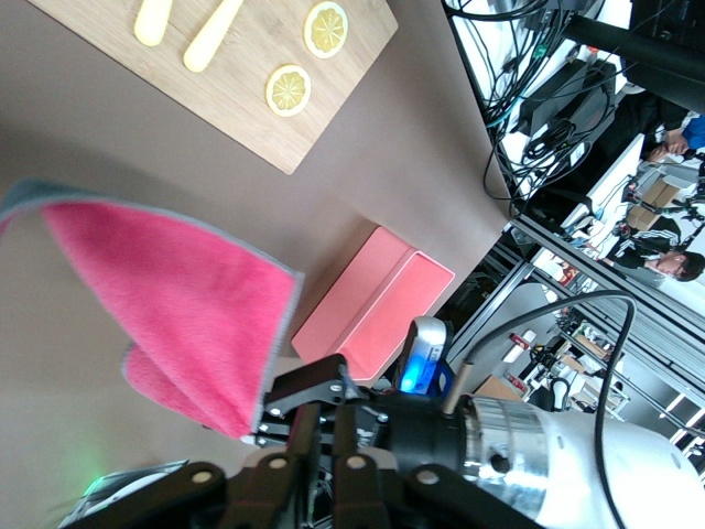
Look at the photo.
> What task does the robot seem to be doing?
It seems to be moving a cloth over a table, perhaps to wipe or tidy it.
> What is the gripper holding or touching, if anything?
A pink and grey cloth
> distance camera the pink cloth at (166, 285)
14.0 inches
> Please report the distance between the lens and the spot at pixel (24, 114).
14.5 inches
> Tell me which of the spot at pixel (60, 185) and the spot at pixel (399, 312) sits nearer to the lens.
The spot at pixel (60, 185)
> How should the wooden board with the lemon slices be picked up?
Clear the loose items off it first, then grip it by an edge and keep it level.
